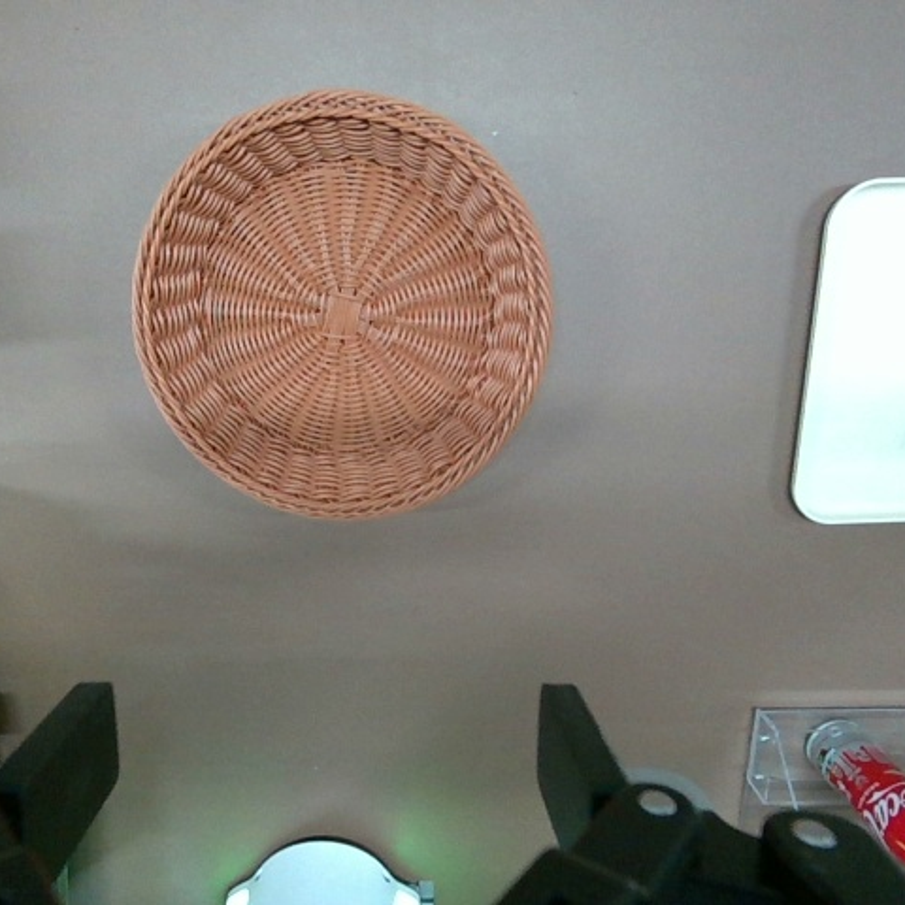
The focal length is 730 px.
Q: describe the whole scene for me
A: A grey surface seen from above has a brown round wicker piece with nothing in it, and a white rounded-corner panel is cut off at the right edge. Black gripper parts reach in from the bottom, with a white rounded device between them and a green glow around it. A red drink container sits in a clear holder at the lower right.
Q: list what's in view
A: A round woven basket, part of a white tray-like item, a red Coca-Cola can or bottle in a clear holder, a white rounded device, and black gripper fingers on a grey surface.
Q: How much higher or lower than the tool line is the point seen at (x=342, y=302), as seen by the wrist camera?
A: 0.106 meters up
Q: how far is the point seen at (x=342, y=302) in front of gripper along the direction its pointing
A: 0.408 meters
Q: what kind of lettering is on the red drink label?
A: White script lettering
